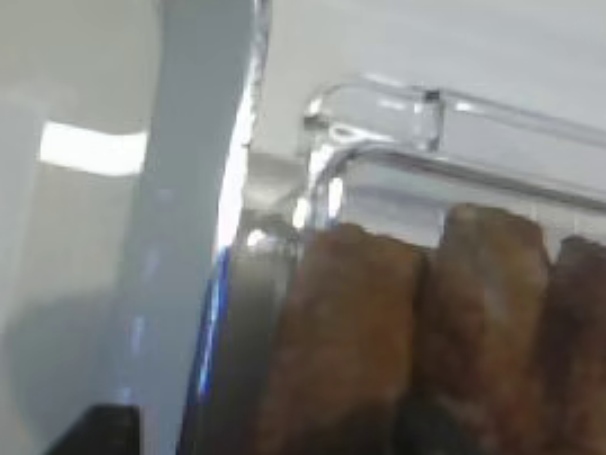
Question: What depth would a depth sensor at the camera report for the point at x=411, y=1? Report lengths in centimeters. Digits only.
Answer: 22.0

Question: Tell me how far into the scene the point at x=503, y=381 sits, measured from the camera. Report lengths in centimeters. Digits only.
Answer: 13.0

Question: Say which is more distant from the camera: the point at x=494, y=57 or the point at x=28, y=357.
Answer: point at x=494, y=57

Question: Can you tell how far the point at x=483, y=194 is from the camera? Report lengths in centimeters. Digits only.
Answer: 22.0

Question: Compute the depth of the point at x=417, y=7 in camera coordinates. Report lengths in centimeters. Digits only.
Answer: 22.0

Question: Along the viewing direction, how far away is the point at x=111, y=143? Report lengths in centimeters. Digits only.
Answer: 19.1

